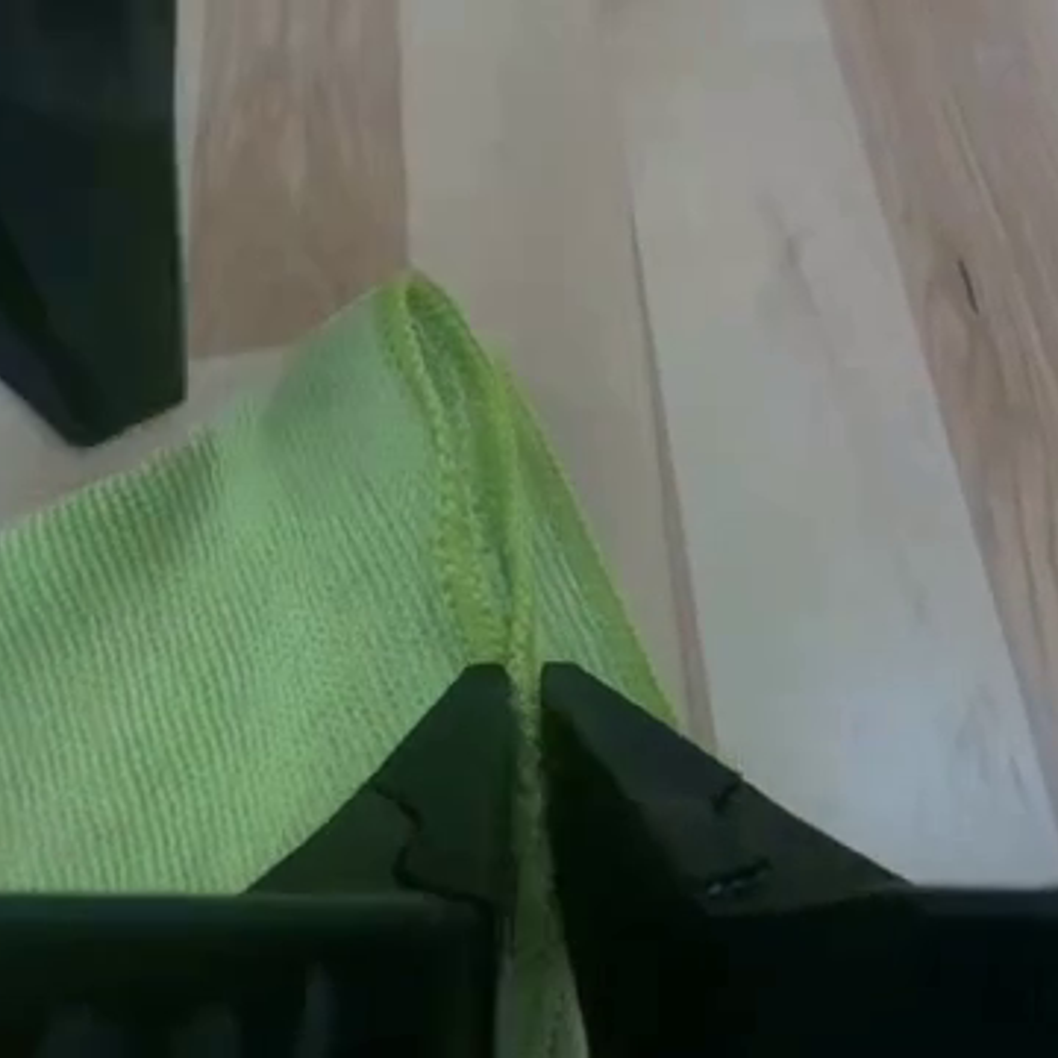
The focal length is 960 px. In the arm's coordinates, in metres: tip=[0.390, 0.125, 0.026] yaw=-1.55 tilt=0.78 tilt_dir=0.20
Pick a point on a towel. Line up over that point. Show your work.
Towel: pixel (86, 715)
Where the gripper would land: (539, 756)
Offset right in the image ≈ -0.068 m
Offset up in the image ≈ 0.005 m
Image right, in the arm's axes = (cos(yaw), sin(yaw)) = (cos(-1.55), sin(-1.55)) = (0.021, -1.000)
Image up, in the arm's axes = (-sin(yaw), cos(yaw)) = (1.000, 0.021)
Move = offset right × image right + offset up × image up = -0.068 × (0.021, -1.000) + 0.005 × (1.000, 0.021) = (0.004, 0.068) m
New position = tip + move = (0.390, 0.125) + (0.004, 0.068) = (0.394, 0.193) m
Length of the move = √(0.004² + 0.068²) = 0.068 m
Lined up before the move (within 0.02 m)? 0.068 ≥ 0.02, so no
